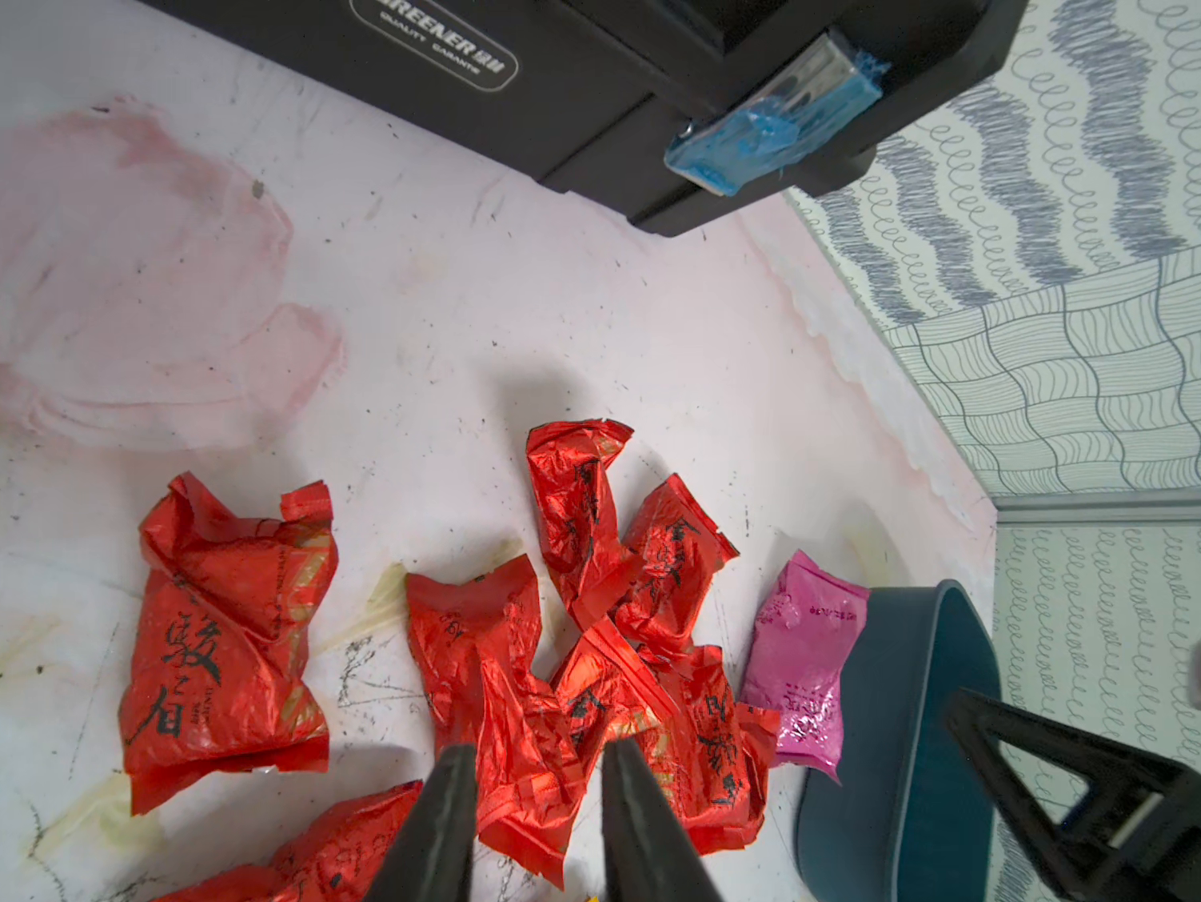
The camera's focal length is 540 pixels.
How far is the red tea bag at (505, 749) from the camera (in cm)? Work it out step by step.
Physical size ≈ 11.7 cm
Opposite edges: (466, 582), (535, 872)
Size in the image = sqrt((535 - 466)^2 + (872 - 582)^2) = 298 px
Distance = focal length * physical size / size in the image = 540 * 11.7 / 298 = 21.2 cm
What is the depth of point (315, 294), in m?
0.207
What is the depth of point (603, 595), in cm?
25.4
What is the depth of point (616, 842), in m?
0.078
